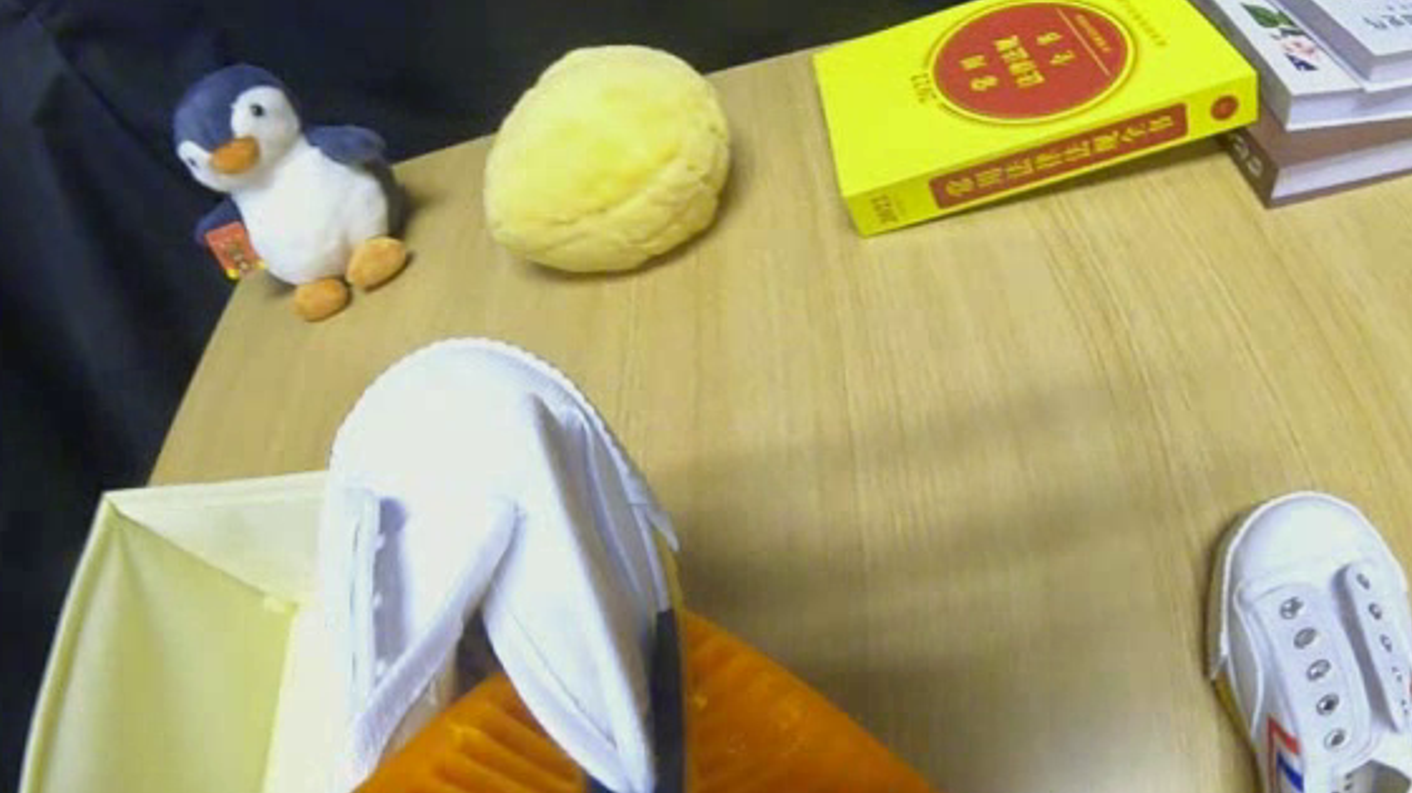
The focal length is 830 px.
Input: To correct an aim that landed on the penguin plush when the thick yellow book was the target, which way in the image should it move, left or right?
Output: right
Input: If this photo were rotated 90 degrees clockwise, would the penguin plush end up below or above the thick yellow book?
Output: above
